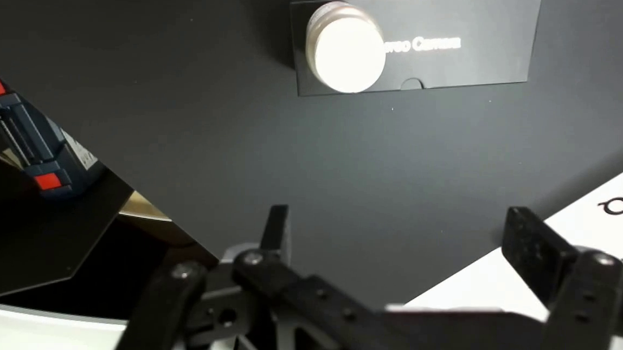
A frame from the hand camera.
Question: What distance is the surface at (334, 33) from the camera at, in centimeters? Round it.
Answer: 23 centimeters or so.

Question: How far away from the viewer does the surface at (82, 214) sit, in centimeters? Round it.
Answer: 93 centimeters.

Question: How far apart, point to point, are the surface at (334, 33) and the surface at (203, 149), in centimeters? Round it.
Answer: Estimated: 30 centimeters.

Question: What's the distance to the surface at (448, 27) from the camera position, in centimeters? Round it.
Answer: Estimated at 33 centimeters.

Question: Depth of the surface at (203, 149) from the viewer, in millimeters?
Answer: About 482 millimeters from the camera.

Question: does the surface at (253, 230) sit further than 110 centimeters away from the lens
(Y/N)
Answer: N

